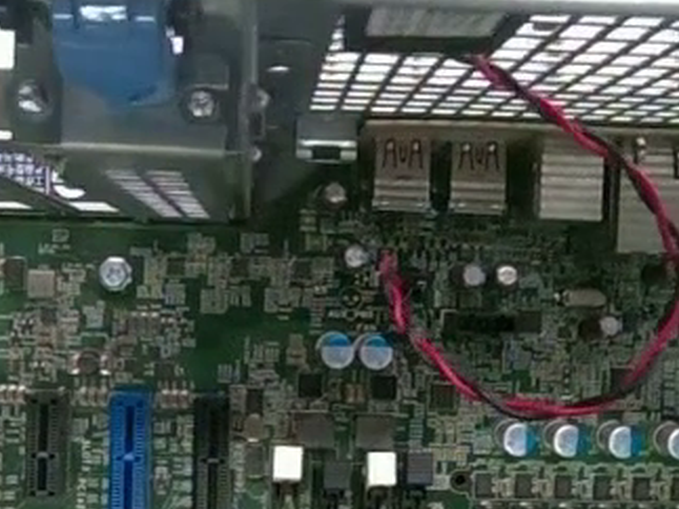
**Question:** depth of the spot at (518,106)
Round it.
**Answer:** It's roughly 17 centimeters from the lens.

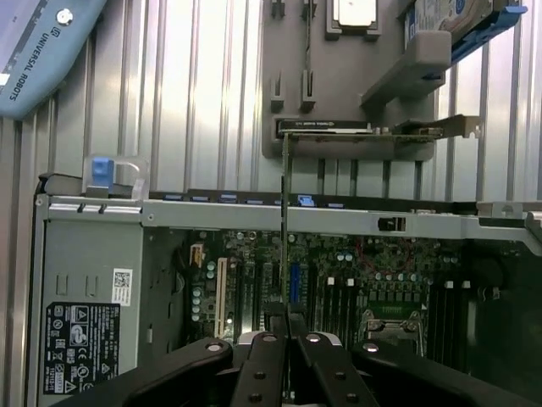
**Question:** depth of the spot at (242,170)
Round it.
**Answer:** It's roughly 40 centimeters from the lens.

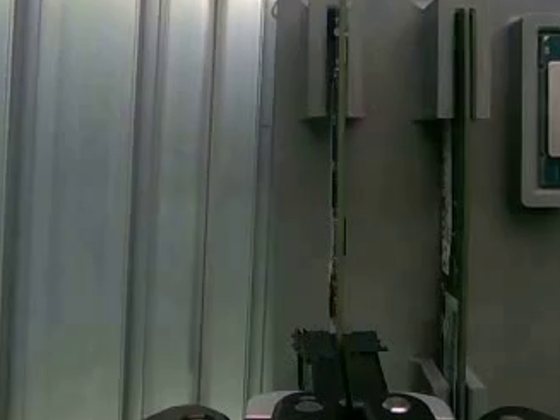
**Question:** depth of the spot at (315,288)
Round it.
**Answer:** It's roughly 21 centimeters from the lens.

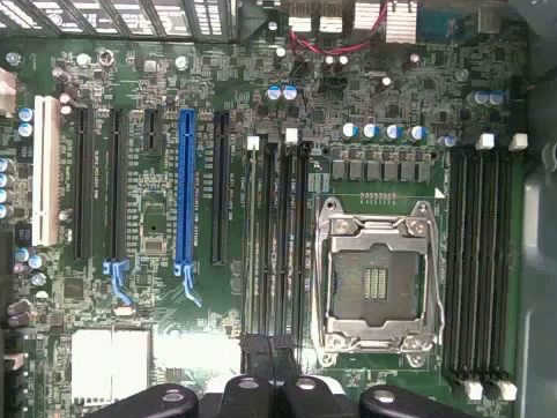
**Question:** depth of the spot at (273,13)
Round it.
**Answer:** It's roughly 26 centimeters from the lens.

